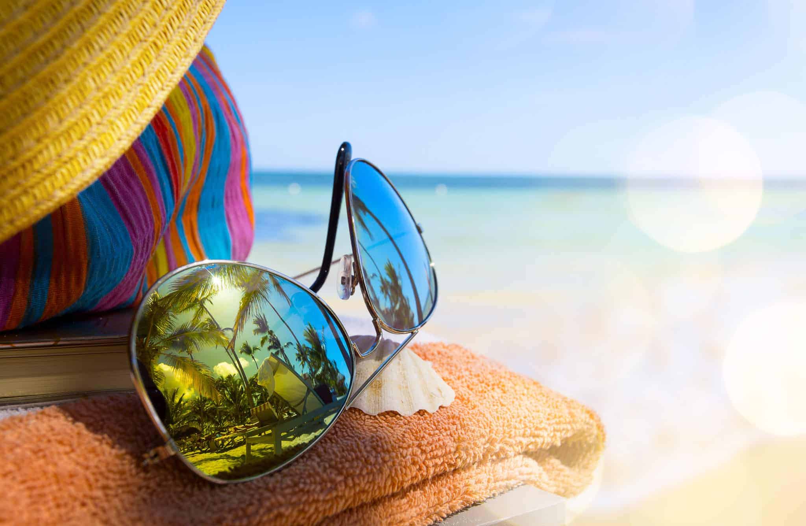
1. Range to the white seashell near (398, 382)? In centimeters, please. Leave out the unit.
18.4
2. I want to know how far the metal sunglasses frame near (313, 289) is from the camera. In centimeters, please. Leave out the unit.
19.8
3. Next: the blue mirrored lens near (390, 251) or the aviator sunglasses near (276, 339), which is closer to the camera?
aviator sunglasses
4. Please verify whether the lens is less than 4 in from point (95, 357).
no
